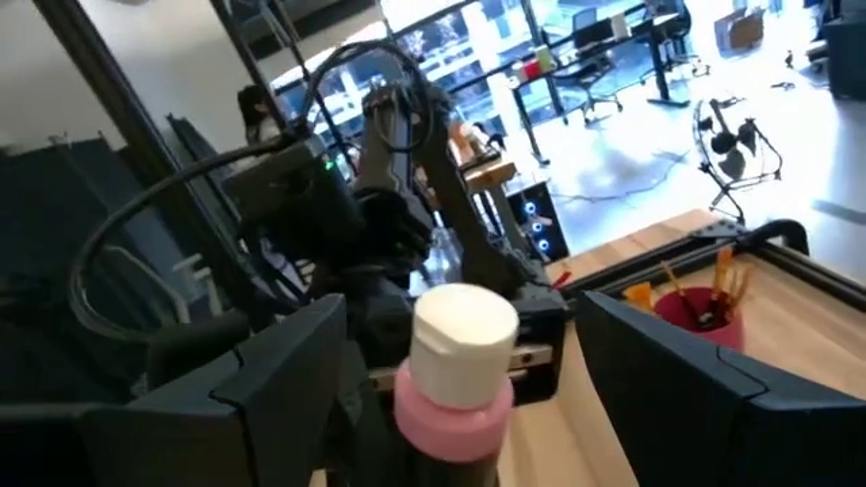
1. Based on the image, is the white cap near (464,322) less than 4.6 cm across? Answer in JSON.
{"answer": true}
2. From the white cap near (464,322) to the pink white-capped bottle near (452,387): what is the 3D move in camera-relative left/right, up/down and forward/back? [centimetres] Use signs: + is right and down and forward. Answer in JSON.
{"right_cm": -0.3, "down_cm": 1.5, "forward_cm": -0.2}
